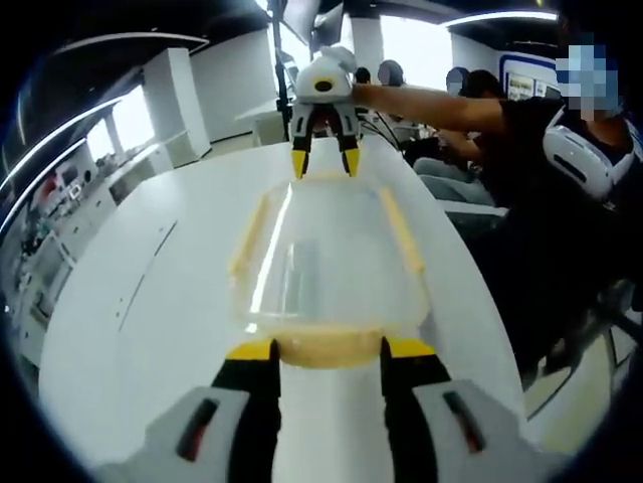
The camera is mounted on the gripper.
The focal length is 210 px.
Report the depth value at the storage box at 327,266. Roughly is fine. Approximately 22 cm.
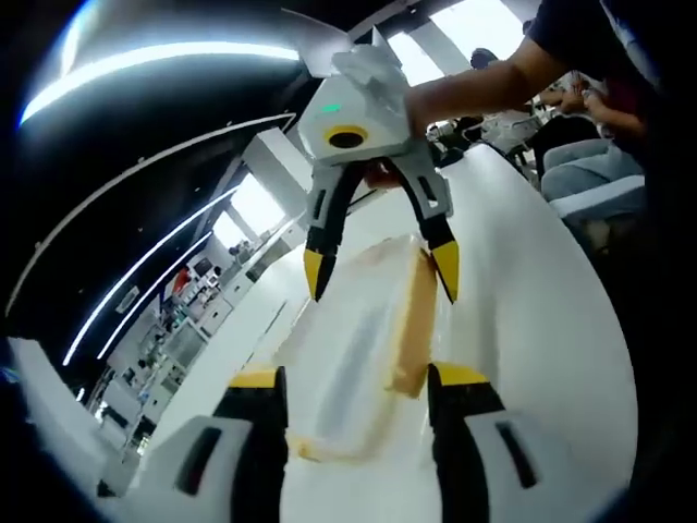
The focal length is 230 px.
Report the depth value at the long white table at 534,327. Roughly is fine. Approximately 13 cm.
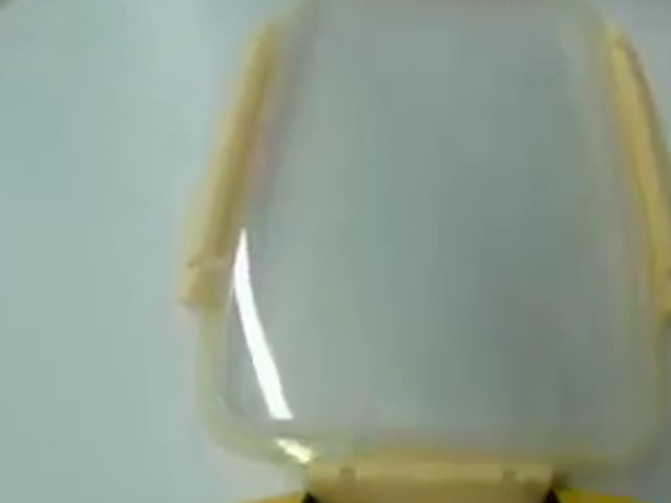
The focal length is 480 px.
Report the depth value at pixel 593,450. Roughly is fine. Approximately 11 cm.
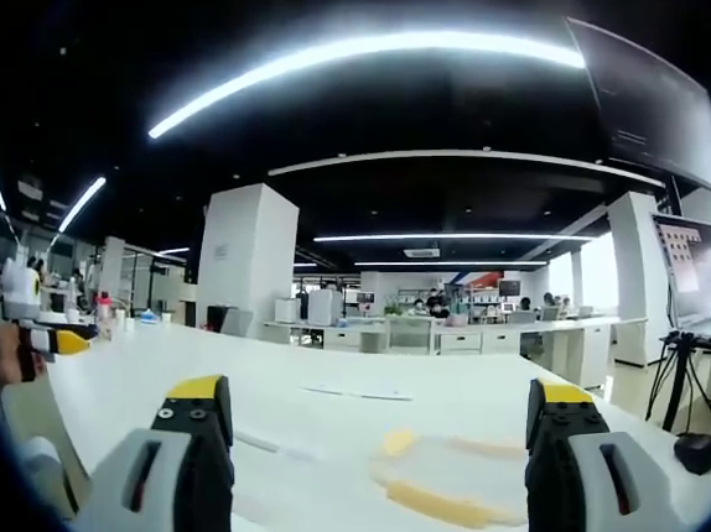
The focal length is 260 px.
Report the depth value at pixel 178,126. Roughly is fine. Approximately 220 cm.
